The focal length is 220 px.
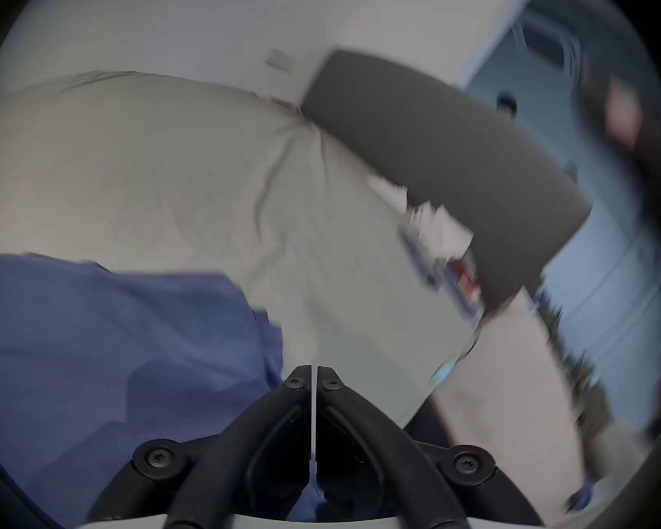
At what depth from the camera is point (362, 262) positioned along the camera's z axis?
306 millimetres

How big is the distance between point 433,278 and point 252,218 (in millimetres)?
349

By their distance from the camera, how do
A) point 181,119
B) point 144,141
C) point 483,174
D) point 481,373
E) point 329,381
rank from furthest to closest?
point 481,373 → point 483,174 → point 181,119 → point 144,141 → point 329,381

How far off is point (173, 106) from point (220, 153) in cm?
28.3

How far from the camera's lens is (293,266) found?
231 millimetres

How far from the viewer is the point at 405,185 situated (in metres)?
0.766

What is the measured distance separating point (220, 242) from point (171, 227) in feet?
0.173

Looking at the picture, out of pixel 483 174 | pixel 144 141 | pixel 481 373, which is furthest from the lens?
pixel 481 373

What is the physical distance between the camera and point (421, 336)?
274 millimetres

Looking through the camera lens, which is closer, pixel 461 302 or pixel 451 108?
pixel 461 302

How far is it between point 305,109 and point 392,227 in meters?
1.045

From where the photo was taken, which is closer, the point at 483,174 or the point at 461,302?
the point at 461,302

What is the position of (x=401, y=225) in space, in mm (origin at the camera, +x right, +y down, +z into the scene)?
(163, -90, 493)

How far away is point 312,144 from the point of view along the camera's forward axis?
0.565m

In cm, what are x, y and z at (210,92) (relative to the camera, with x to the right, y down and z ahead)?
(-41.6, -61.9, 55.6)

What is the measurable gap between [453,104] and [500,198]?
364 millimetres

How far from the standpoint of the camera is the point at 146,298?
0.400 feet

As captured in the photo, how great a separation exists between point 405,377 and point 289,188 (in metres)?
0.307

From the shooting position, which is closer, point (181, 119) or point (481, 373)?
point (181, 119)

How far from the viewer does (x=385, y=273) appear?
0.321 metres

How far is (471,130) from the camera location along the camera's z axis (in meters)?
0.545

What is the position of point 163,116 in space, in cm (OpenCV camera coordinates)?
(-33.6, -30.9, 30.0)

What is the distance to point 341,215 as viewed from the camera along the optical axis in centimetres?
36.3
